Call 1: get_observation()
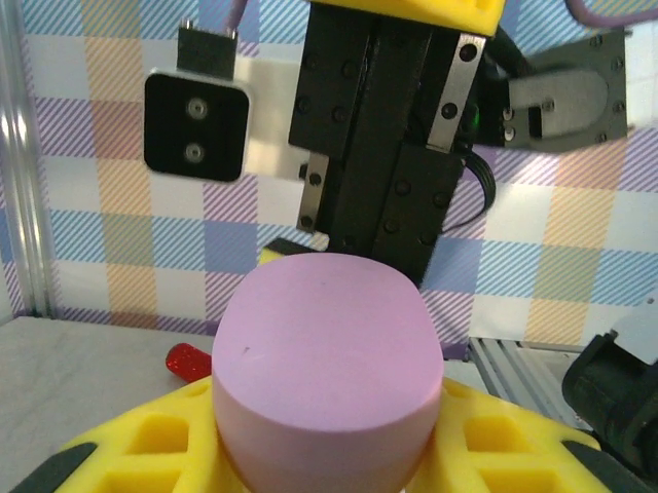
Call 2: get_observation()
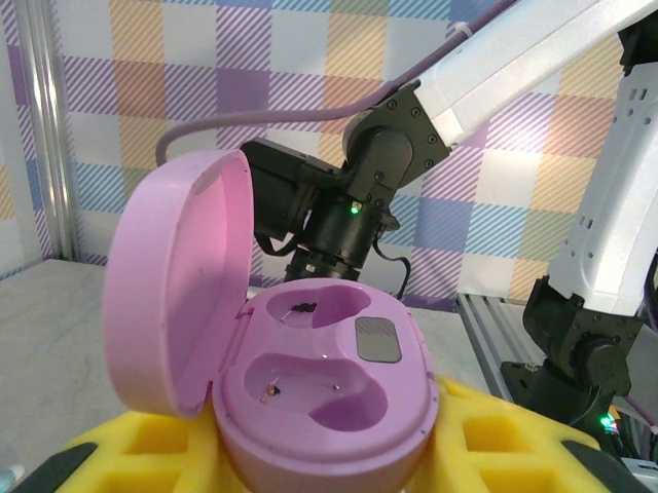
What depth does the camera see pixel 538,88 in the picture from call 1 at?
approx. 0.196 meters
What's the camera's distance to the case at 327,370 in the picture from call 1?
approx. 0.060 meters
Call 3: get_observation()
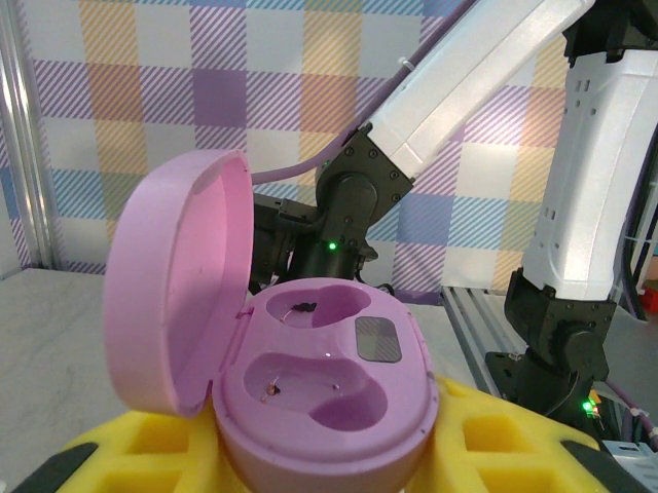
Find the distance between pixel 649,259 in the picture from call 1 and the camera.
approx. 0.599 meters
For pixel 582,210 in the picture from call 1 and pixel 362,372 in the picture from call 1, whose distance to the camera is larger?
pixel 582,210 in the picture from call 1
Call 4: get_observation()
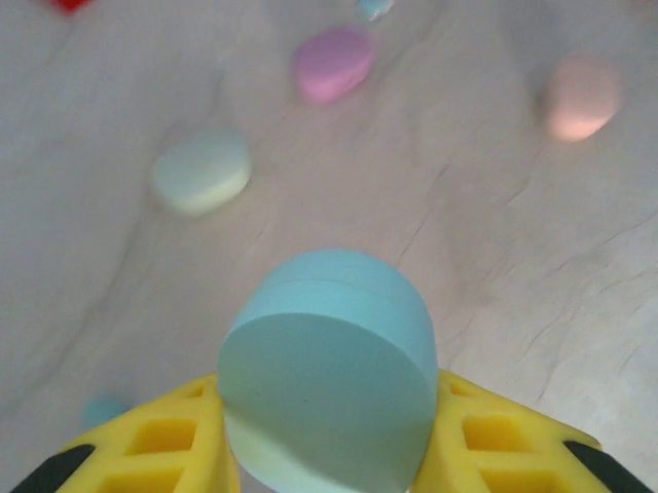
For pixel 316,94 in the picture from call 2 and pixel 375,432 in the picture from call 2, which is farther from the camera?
pixel 316,94 in the picture from call 2
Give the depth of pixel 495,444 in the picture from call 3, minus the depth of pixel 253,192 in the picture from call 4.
-0.191 meters
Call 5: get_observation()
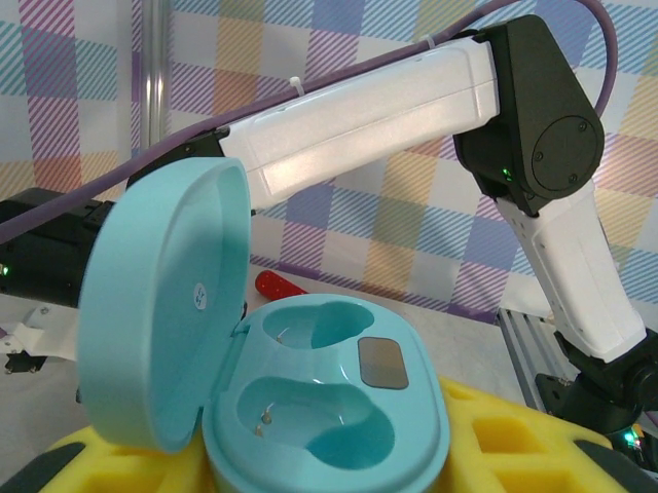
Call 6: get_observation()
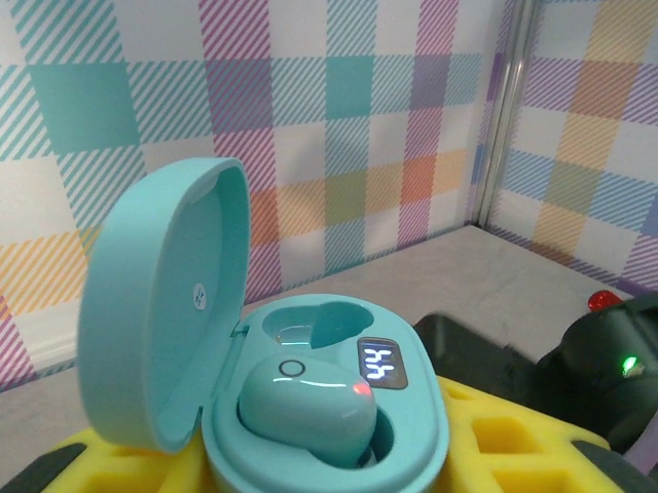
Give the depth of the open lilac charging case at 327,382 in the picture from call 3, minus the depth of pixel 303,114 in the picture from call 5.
-0.172 meters
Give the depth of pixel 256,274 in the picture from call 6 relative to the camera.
approx. 0.636 meters
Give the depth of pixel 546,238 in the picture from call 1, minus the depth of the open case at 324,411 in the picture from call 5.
0.538 meters
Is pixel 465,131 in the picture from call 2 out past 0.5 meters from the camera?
no
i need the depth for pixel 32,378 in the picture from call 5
approx. 0.409 meters
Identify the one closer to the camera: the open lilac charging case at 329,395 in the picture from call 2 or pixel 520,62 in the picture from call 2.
the open lilac charging case at 329,395 in the picture from call 2
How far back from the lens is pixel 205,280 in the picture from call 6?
approx. 0.088 meters
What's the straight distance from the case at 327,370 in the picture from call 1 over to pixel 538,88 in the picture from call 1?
approx. 0.197 meters
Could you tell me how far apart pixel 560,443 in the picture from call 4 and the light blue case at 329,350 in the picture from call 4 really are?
approx. 0.037 meters
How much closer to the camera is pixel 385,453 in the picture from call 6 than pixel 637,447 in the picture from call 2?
0.339 meters
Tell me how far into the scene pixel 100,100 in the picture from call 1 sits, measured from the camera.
approx. 0.613 meters
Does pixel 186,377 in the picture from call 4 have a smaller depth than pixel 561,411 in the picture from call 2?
yes
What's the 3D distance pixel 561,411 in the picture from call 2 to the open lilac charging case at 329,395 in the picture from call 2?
approx. 0.404 meters
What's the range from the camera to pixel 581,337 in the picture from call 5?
approx. 0.375 meters
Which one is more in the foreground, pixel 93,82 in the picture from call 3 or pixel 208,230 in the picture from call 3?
pixel 208,230 in the picture from call 3
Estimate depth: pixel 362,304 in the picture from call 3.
approx. 0.097 meters
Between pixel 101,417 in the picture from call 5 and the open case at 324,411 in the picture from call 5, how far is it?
approx. 0.034 meters
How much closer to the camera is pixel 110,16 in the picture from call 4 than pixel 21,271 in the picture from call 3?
0.394 meters
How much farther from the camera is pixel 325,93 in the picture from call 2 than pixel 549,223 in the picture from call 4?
0.391 meters
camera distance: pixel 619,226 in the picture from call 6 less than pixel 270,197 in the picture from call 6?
no
